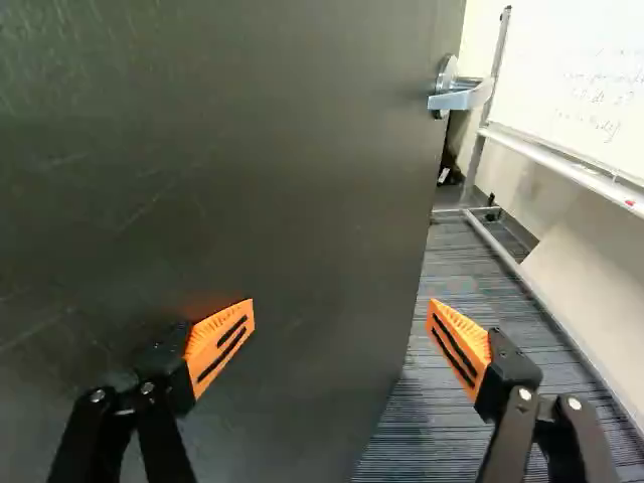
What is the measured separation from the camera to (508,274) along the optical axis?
1388 millimetres

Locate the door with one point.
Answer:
(253, 201)

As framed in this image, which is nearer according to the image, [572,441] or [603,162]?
[572,441]

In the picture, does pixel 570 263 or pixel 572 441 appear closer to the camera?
pixel 572 441

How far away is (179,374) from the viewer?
0.11 metres

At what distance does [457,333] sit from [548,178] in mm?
1740

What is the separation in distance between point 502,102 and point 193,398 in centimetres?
179.4

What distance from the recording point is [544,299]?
1.14 m

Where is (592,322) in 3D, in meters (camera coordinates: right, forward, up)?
(1.062, 0.942, -0.288)

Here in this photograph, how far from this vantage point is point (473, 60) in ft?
6.79

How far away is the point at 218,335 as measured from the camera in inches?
5.88

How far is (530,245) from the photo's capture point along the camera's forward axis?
150.2 cm

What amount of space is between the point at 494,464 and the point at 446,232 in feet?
6.19

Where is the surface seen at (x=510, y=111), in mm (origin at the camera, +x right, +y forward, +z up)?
(938, 1231, 732)

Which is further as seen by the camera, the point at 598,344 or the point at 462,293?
the point at 462,293

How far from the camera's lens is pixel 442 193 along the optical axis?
230.0 centimetres

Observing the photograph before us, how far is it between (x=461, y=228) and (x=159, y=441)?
2.02 m

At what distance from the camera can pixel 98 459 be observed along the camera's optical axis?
0.08 m
